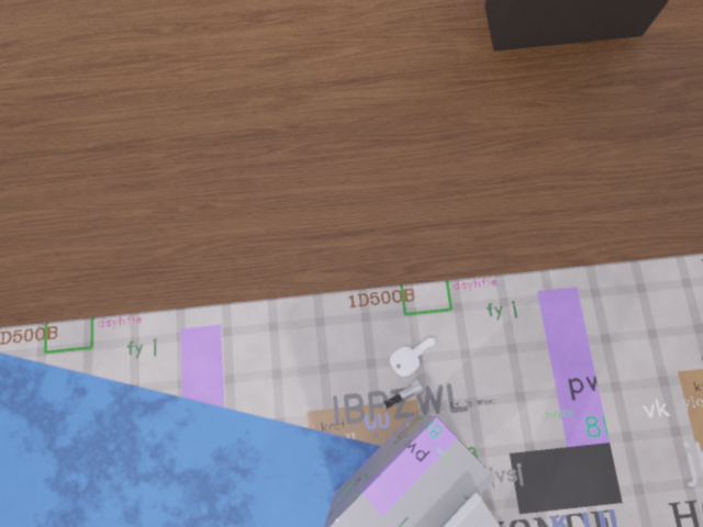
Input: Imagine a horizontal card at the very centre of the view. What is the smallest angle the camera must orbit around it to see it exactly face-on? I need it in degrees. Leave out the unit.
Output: 15
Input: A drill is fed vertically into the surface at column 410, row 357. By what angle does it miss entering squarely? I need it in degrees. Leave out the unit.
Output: 1
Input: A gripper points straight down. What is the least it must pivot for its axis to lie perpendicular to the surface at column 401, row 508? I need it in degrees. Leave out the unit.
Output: 0
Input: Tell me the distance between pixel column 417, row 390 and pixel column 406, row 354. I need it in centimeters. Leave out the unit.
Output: 3.1
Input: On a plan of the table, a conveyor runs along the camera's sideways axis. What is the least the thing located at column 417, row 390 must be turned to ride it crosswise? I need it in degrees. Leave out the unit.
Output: 66
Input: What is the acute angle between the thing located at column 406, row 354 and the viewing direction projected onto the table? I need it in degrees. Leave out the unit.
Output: 58
